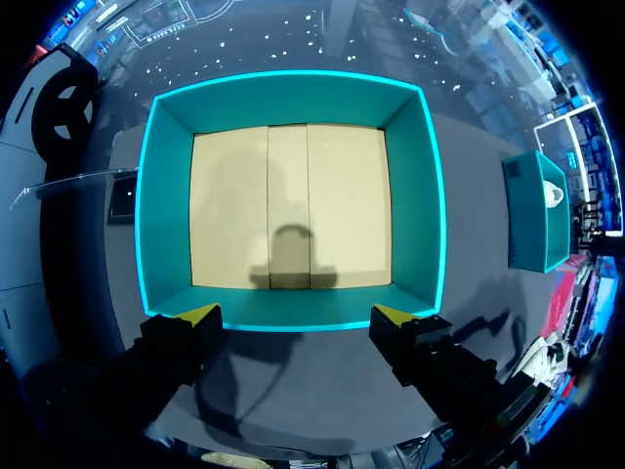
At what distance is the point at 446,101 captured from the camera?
1.122 ft

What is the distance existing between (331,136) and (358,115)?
0.061m

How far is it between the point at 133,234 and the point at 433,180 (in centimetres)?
53.1

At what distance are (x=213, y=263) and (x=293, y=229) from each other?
0.150 m

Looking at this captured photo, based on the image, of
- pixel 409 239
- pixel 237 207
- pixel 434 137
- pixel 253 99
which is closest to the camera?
pixel 434 137

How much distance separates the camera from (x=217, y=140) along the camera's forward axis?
1.053 feet

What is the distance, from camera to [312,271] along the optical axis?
333mm

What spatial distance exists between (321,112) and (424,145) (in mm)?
166

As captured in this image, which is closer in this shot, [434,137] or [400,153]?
[434,137]

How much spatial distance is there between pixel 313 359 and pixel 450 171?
0.470 m

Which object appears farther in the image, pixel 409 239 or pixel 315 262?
pixel 315 262

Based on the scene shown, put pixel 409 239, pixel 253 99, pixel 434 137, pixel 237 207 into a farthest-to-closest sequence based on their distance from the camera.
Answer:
pixel 237 207, pixel 409 239, pixel 253 99, pixel 434 137

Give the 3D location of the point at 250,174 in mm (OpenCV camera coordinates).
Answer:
(-91, -98, 326)

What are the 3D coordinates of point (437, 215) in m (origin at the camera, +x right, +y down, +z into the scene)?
(0.157, -0.022, 0.210)

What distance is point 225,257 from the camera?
328mm

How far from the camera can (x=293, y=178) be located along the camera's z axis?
329 mm

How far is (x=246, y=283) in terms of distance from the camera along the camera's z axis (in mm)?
330

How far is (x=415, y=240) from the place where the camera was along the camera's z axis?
0.865 feet

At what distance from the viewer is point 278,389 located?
338 mm

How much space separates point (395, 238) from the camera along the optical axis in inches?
12.91

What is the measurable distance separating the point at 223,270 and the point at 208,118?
0.839 ft

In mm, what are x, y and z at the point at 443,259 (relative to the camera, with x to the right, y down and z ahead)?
(164, 30, 204)

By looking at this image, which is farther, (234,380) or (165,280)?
(234,380)
